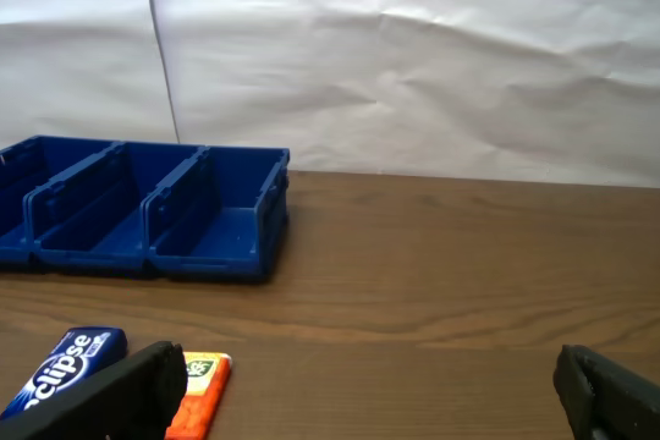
Which ways, and how much each, should the gripper shift so its fingertips land on the orange box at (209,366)? Reply in plain English.
Answer:
Using the gripper's own axes, the move from the fingertips to the orange box is 12 centimetres to the left, 14 centimetres down and 12 centimetres forward.
Which ways, and how much each, should the gripper shift so its fingertips land on the blue pack at (89,348)? Reply in plain English.
Answer:
Using the gripper's own axes, the move from the fingertips to the blue pack at (89,348) is 20 centimetres to the left, 13 centimetres down and 12 centimetres forward.
